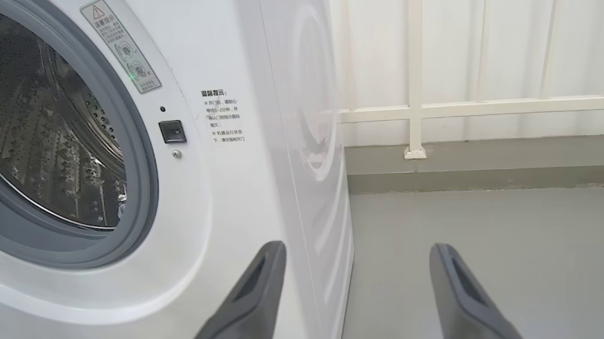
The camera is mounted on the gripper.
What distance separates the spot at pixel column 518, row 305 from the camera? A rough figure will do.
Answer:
It's 60 cm away.
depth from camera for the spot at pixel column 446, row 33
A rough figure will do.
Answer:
It's 95 cm away.
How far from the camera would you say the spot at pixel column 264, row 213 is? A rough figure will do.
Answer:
I'd say 35 cm.
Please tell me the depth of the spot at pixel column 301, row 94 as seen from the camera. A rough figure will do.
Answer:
It's about 41 cm away.
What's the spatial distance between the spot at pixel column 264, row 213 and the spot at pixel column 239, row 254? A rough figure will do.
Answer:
The distance is about 6 cm.
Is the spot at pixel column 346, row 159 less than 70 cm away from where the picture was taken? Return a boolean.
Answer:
False
